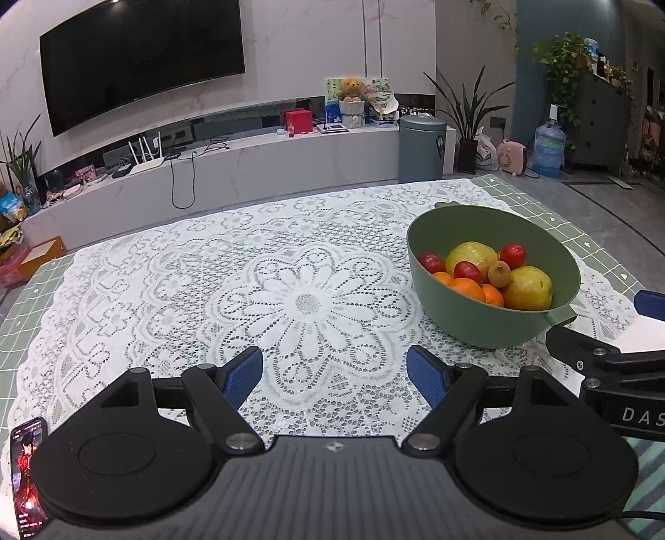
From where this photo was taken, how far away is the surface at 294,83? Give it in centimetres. 149.2 centimetres
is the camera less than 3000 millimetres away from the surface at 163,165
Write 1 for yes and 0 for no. 1
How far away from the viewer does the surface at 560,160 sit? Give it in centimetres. 178.9 centimetres
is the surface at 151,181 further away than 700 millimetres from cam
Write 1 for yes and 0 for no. 1
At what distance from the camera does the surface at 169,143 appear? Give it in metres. 1.457 metres
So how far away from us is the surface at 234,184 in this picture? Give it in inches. 59.1 inches
